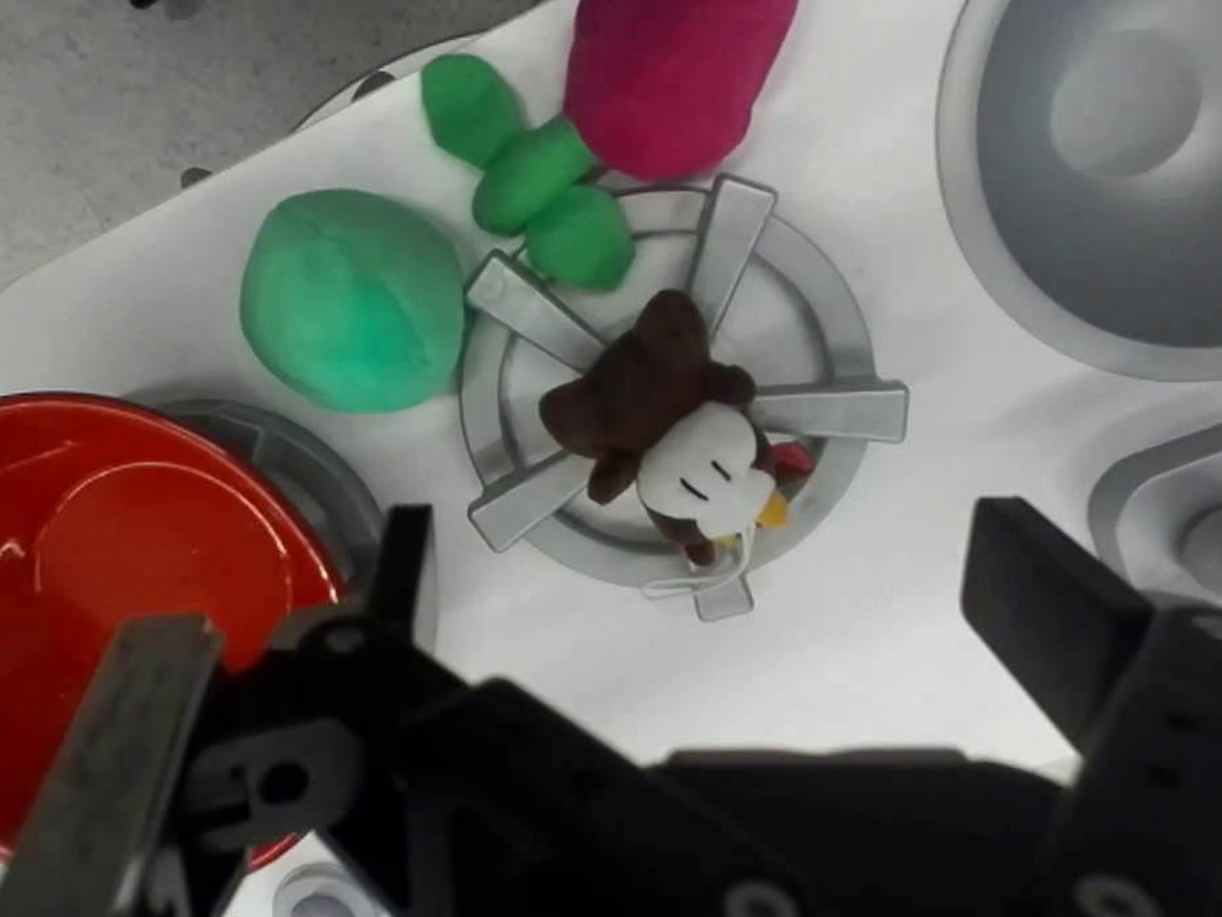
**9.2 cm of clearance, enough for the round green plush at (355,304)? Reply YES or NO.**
YES

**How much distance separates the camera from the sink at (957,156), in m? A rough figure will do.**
0.29 m

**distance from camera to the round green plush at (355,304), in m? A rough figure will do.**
0.27 m

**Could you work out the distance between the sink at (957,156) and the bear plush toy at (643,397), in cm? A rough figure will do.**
12 cm

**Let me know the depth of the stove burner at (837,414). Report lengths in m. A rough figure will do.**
0.30 m

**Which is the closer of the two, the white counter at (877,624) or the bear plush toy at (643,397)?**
the bear plush toy

